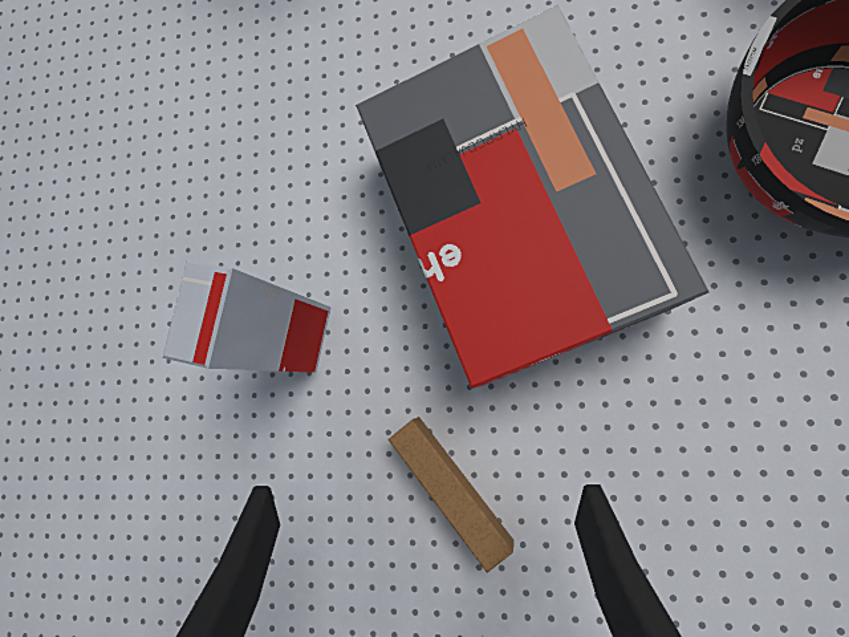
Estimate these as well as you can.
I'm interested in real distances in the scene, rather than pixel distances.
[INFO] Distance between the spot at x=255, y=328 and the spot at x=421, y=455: 75 millimetres
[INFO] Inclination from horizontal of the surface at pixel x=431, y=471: 0°
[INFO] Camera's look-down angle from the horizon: 77°
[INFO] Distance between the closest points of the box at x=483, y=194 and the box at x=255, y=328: 46 millimetres
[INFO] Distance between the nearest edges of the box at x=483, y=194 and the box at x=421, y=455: 26 millimetres
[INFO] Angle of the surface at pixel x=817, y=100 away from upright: 90°
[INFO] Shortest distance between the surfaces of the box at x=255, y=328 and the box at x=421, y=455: 43 millimetres
